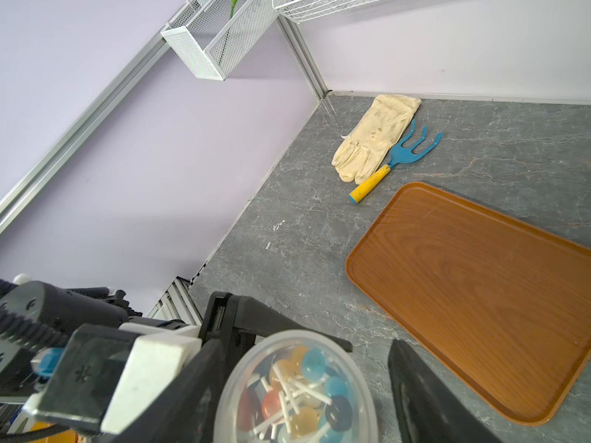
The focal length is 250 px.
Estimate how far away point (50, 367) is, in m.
0.11
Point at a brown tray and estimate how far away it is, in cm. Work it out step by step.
Position in the image: (509, 300)
Endpoints: (437, 357), (523, 222)
Apparent size = √((523 - 437)² + (357 - 222)²) = 160 px
True size ≈ 22.1 cm
Distance = focal length · true size / apparent size = 250 · 22.1 / 160 = 34.5 cm
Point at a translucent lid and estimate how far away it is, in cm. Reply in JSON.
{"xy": [295, 365], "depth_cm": 10.5}
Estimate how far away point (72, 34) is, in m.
0.46
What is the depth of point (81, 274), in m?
0.57
